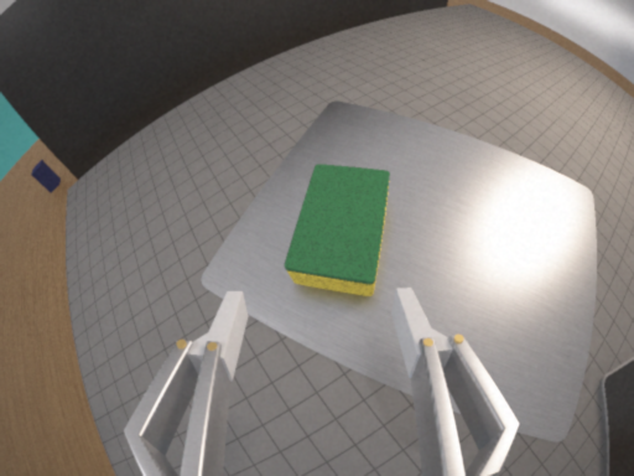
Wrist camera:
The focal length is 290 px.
Quick check: how far is the surface at (x=242, y=355) from the surface at (x=63, y=376)? Roughly 1651 millimeters
Quick check: how far is the sponge at (x=339, y=229) from the surface at (x=66, y=156)? Roughly 619 millimeters
Quick check: how far is the surface at (x=341, y=203) from the surface at (x=488, y=260)? Roughly 151 millimeters
